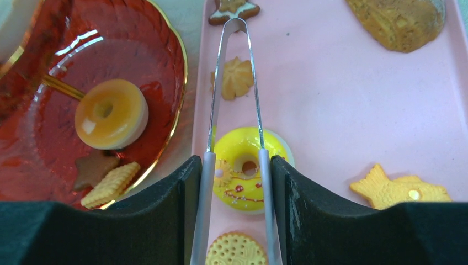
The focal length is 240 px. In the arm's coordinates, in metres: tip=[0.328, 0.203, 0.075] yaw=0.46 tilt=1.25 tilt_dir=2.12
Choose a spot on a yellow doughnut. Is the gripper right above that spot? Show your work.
Yellow doughnut: pixel (242, 182)
Going straight down, the gripper lands at: (249, 172)
Gap right in the image: about -0.003 m
Gap up in the image: about -0.009 m
Image right, in the arm's axes = (cos(yaw), sin(yaw)) = (cos(0.46), sin(0.46)) = (0.896, 0.444)
Image up, in the arm's axes = (-sin(yaw), cos(yaw)) = (-0.444, 0.896)
Move = gap right * image right + gap up * image up = -0.003 * (0.896, 0.444) + (-0.009) * (-0.444, 0.896) = (0.001, -0.009) m
New position = tip + move = (0.328, 0.203) + (0.001, -0.009) = (0.329, 0.194) m
Distance to move = sqrt(0.001^2 + (-0.009)^2) = 0.009 m
Lined up (within 0.02 m)? 0.009 < 0.02, so yes
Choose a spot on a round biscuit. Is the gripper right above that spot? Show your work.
Round biscuit: pixel (234, 251)
Going straight down, the gripper lands at: (249, 172)
Gap right in the image: about -0.016 m
Gap up in the image: about -0.057 m
Image right, in the arm's axes = (cos(yaw), sin(yaw)) = (cos(0.46), sin(0.46)) = (0.896, 0.444)
Image up, in the arm's axes = (-sin(yaw), cos(yaw)) = (-0.444, 0.896)
Move = gap right * image right + gap up * image up = -0.016 * (0.896, 0.444) + (-0.057) * (-0.444, 0.896) = (0.011, -0.058) m
New position = tip + move = (0.328, 0.203) + (0.011, -0.058) = (0.339, 0.145) m
Distance to move = sqrt(0.011^2 + (-0.058)^2) = 0.059 m
Lined up (within 0.02 m)? 0.059 >= 0.02, so no
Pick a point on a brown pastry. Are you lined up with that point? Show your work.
Brown pastry: pixel (400, 19)
Going straight down, the gripper lands at: (249, 172)
Gap right in the image: about 0.127 m
Gap up in the image: about 0.116 m
Image right, in the arm's axes = (cos(yaw), sin(yaw)) = (cos(0.46), sin(0.46)) = (0.896, 0.444)
Image up, in the arm's axes = (-sin(yaw), cos(yaw)) = (-0.444, 0.896)
Move = gap right * image right + gap up * image up = 0.127 * (0.896, 0.444) + 0.116 * (-0.444, 0.896) = (0.062, 0.160) m
New position = tip + move = (0.328, 0.203) + (0.062, 0.160) = (0.390, 0.363) m
Distance to move = sqrt(0.062^2 + 0.160^2) = 0.172 m
Lined up (within 0.02 m)? 0.172 >= 0.02, so no
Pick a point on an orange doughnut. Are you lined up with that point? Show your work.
Orange doughnut: pixel (110, 113)
Going straight down, the gripper lands at: (249, 172)
Gap right in the image: about -0.119 m
Gap up in the image: about 0.055 m
Image right, in the arm's axes = (cos(yaw), sin(yaw)) = (cos(0.46), sin(0.46)) = (0.896, 0.444)
Image up, in the arm's axes = (-sin(yaw), cos(yaw)) = (-0.444, 0.896)
Move = gap right * image right + gap up * image up = -0.119 * (0.896, 0.444) + 0.055 * (-0.444, 0.896) = (-0.131, -0.004) m
New position = tip + move = (0.328, 0.203) + (-0.131, -0.004) = (0.197, 0.199) m
Distance to move = sqrt((-0.131)^2 + (-0.004)^2) = 0.131 m
Lined up (within 0.02 m)? 0.131 >= 0.02, so no
